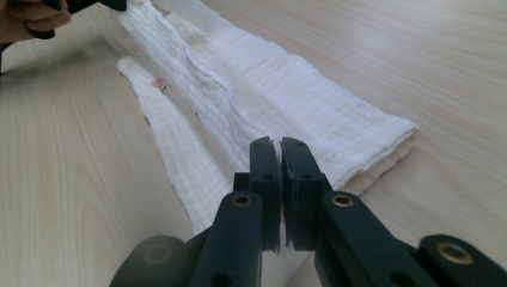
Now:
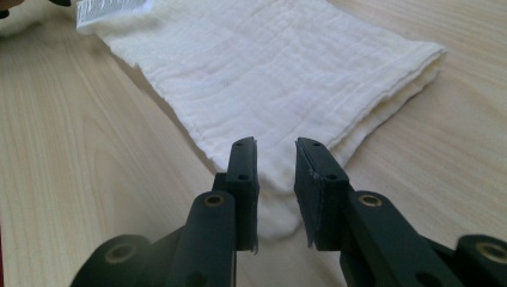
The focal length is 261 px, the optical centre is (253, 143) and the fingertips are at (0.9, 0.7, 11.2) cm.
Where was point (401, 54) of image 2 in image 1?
[377, 128]
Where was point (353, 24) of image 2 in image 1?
[334, 93]
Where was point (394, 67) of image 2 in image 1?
[370, 141]
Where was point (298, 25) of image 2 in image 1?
[283, 89]
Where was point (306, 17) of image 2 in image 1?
[292, 81]
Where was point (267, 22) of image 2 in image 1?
[255, 82]
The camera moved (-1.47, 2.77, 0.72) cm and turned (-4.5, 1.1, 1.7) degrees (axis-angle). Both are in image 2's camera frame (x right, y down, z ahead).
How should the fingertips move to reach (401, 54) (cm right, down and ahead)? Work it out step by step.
Match in image 1: (377, 128)
Lens distortion: small
Corrected for the turn = (377, 128) rotated by (4.5, -1.1, -1.7) degrees = (371, 104)
Parallax in y = 104 - 54 = 50 px
Pixels from centre = 104 - 143 = -39 px
Depth = (focal length × move down - pixels from centre × move ahead) / parallax = (261 × 2.77 - (-39) × 0.72) / 50 = (722.97 - (-28.08)) / 50 = 751.05 / 50 = 15.0 cm
Right of the camera = (x - centre x) × depth / focal length = (401 - 253) × 15.0 / 261 = 8.5 cm
Down from the camera = (y - centre y) × depth / focal length = (54 - 143) × 15.0 / 261 = -5.1 cm
Offset = (right, down, depth) - fingertips = (8.5, -5.1, 15.0) - (0.9, 0.7, 11.2) = (7.6, -5.8, 3.8) cm
Between the fingers? no
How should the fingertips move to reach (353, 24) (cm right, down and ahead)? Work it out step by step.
Match in image 1: (334, 93)
Lens distortion: small
Corrected for the turn = (334, 93) rotated by (4.5, -1.1, -1.7) degrees = (328, 69)
Parallax in y = 69 - 24 = 45 px
Pixels from centre = 69 - 143 = -74 px
Depth = (focal length × move down - pixels from centre × move ahead) / parallax = (261 × 2.77 - (-74) × 0.72) / 45 = (722.97 - (-53.28)) / 45 = 776.25 / 45 = 17.2 cm
Right of the camera = (x - centre x) × depth / focal length = (353 - 253) × 17.2 / 261 = 6.6 cm
Down from the camera = (y - centre y) × depth / focal length = (24 - 143) × 17.2 / 261 = -7.8 cm
Offset = (right, down, depth) - fingertips = (6.6, -7.8, 17.2) - (0.9, 0.7, 11.2) = (5.7, -8.5, 6.0) cm
Between the fingers? no
